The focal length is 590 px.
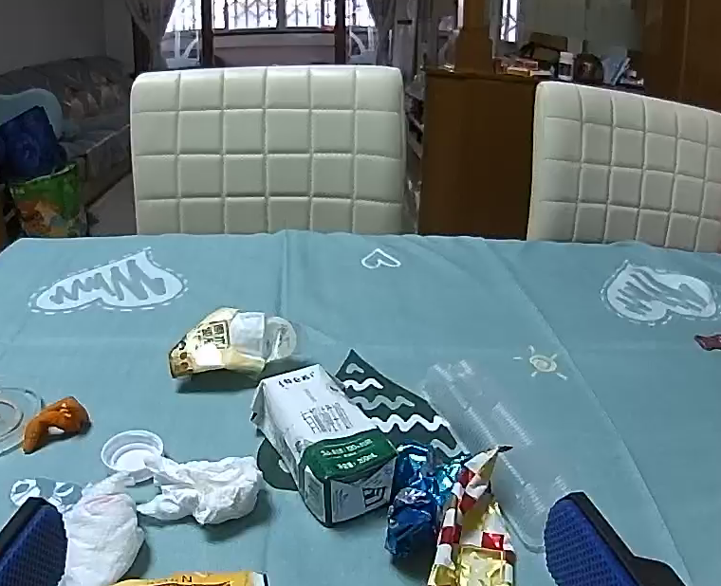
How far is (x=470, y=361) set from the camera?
439 millimetres

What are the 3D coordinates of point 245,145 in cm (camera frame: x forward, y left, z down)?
(82.2, 16.4, -21.6)

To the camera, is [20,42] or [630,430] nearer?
[630,430]

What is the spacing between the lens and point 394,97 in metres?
0.807

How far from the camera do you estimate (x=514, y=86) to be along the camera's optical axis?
1.955 meters

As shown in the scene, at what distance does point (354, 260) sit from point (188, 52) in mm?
5384

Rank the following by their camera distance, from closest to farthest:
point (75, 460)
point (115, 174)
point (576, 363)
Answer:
point (75, 460) < point (576, 363) < point (115, 174)

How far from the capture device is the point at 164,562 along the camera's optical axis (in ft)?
0.909

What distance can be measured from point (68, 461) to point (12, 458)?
44mm

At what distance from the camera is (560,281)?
2.073 feet

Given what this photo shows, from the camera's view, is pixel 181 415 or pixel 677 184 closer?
pixel 181 415

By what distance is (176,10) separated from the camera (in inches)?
202.13

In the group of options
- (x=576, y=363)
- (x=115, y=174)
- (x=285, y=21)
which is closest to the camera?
(x=576, y=363)

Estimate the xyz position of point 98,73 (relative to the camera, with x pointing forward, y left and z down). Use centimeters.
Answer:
(477.1, 236.5, -209.0)

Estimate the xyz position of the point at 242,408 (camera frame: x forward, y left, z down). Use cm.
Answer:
(40.6, 8.4, 8.2)

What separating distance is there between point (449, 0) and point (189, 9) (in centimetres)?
251.5

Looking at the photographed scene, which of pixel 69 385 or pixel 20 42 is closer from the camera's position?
pixel 69 385

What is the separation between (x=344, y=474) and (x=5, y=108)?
295.0 centimetres

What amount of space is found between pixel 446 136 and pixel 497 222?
0.374 metres

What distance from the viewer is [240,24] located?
521.0cm

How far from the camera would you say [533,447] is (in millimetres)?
354

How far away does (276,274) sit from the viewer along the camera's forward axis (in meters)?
0.613

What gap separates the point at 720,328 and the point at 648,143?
0.416 meters
